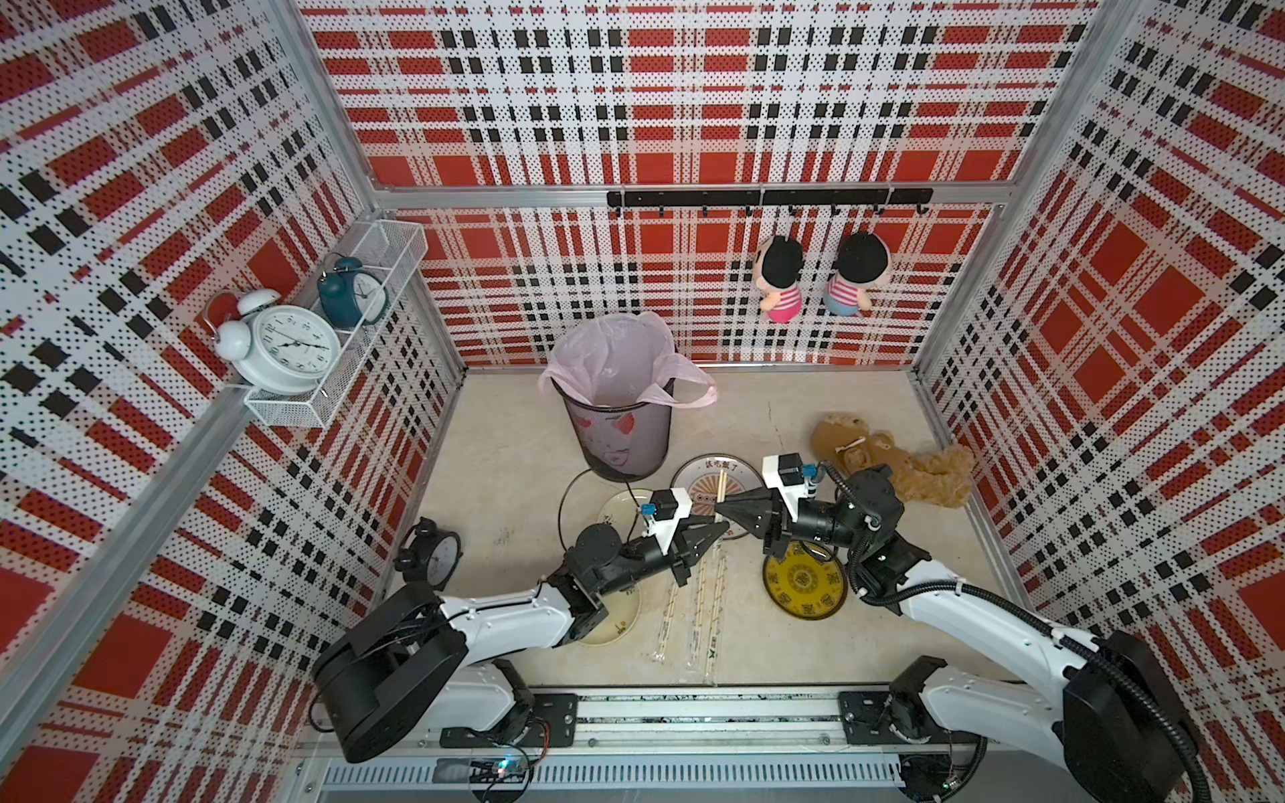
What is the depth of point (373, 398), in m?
0.946
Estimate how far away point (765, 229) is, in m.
1.000
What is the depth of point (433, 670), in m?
0.427
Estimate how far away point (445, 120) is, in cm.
82.9
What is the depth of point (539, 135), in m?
0.846
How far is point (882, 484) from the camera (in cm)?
59.6
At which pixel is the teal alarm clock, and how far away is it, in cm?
(351, 297), 72.5 cm
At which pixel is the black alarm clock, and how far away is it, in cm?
(427, 555), 82.5 cm
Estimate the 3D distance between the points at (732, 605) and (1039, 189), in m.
0.932
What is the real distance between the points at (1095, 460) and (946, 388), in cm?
43.4
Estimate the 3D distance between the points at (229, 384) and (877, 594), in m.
0.855
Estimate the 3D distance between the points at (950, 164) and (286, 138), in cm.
109.7
